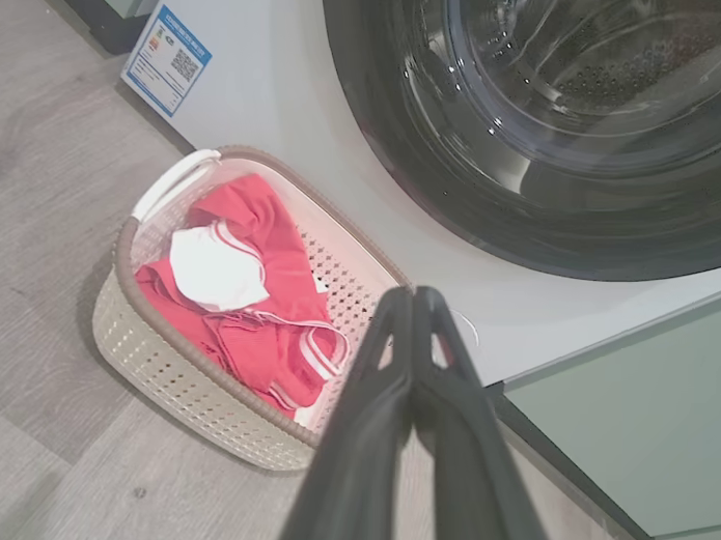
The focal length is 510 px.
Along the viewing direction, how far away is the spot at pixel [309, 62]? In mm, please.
~525 millimeters.
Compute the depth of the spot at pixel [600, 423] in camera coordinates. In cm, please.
~68.5 centimeters.
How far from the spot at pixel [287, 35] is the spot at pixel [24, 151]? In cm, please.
~29.4 centimeters.
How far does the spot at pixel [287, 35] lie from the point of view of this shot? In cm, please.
~51.8 centimeters.
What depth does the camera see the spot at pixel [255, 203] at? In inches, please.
~21.7 inches.
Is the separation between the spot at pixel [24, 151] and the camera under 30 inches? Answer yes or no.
Yes.
